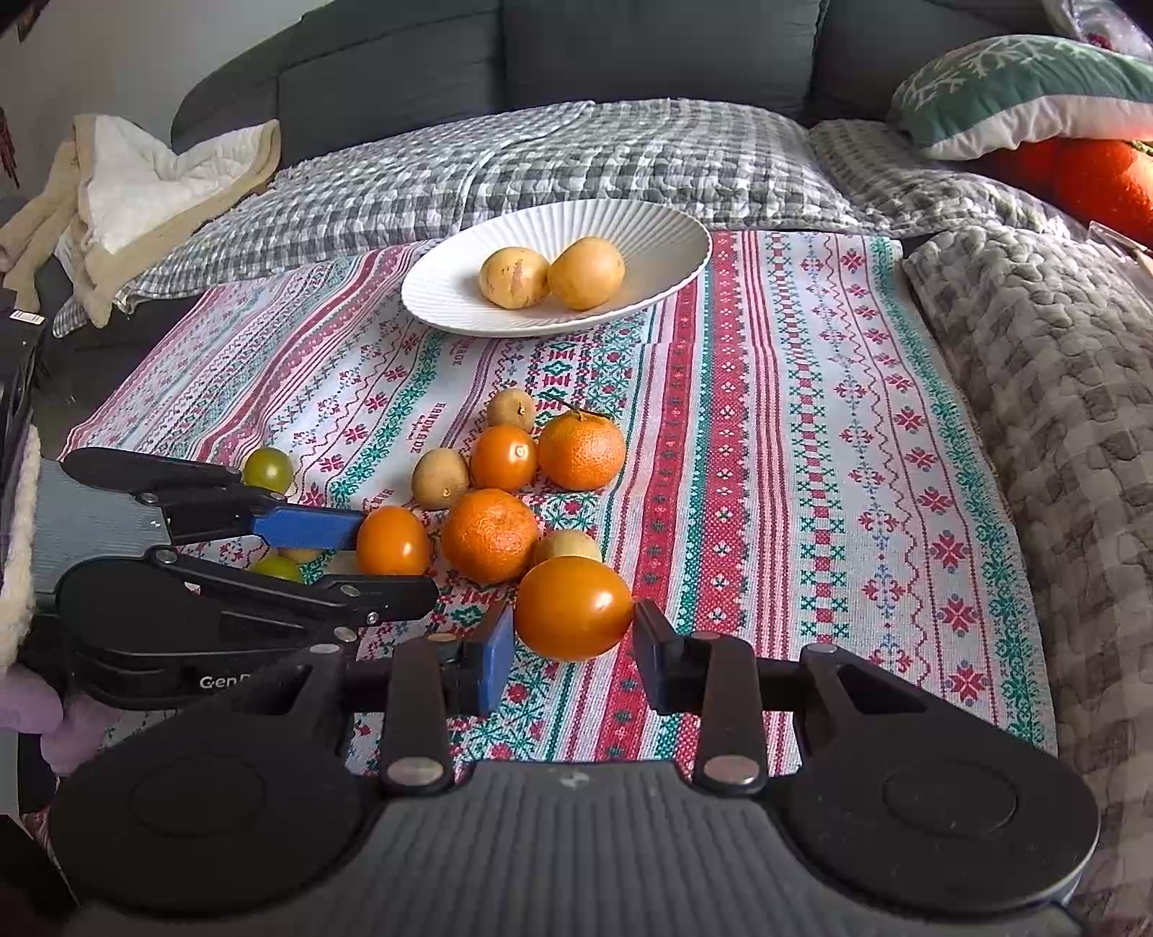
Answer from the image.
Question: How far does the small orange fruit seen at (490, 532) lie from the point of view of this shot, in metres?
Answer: 0.200 m

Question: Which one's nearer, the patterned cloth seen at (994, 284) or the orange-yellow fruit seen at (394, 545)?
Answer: the orange-yellow fruit

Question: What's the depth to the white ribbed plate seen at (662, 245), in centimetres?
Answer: 34.7 cm

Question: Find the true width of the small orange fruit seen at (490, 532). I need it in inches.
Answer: 1.4 in

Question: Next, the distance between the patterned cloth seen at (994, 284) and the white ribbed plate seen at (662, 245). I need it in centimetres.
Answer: 23.2 cm

